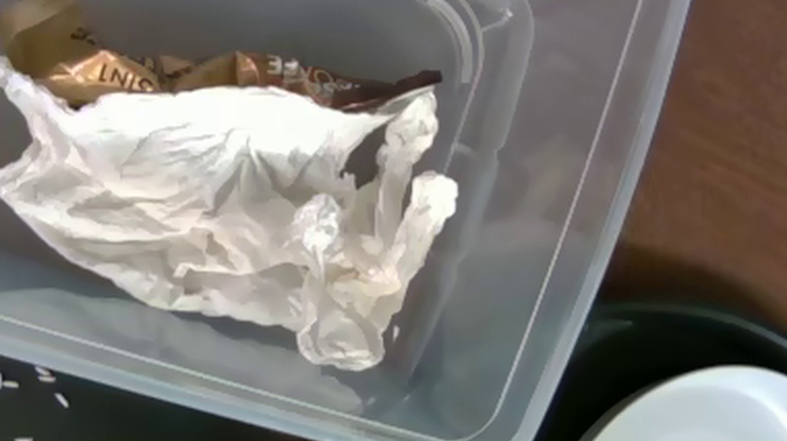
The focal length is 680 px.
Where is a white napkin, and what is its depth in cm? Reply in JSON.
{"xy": [222, 212], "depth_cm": 24.6}
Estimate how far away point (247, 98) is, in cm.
22.7
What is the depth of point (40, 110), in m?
0.222
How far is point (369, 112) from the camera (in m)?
0.246
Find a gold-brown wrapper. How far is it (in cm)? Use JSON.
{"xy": [160, 71], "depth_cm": 23.2}
